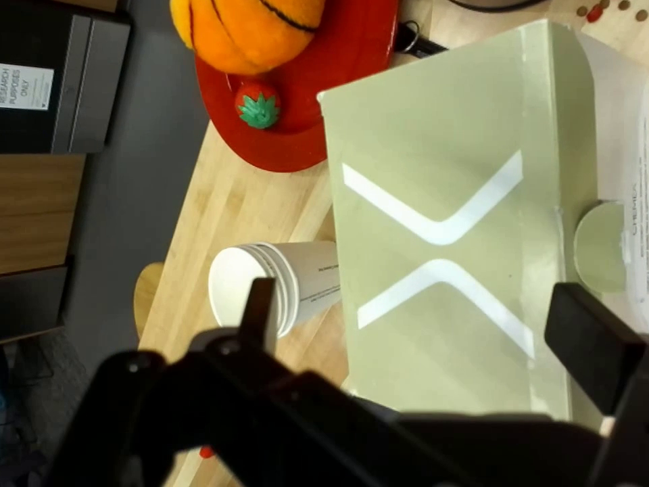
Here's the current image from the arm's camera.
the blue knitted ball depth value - no blue knitted ball in this image
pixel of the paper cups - (233, 288)
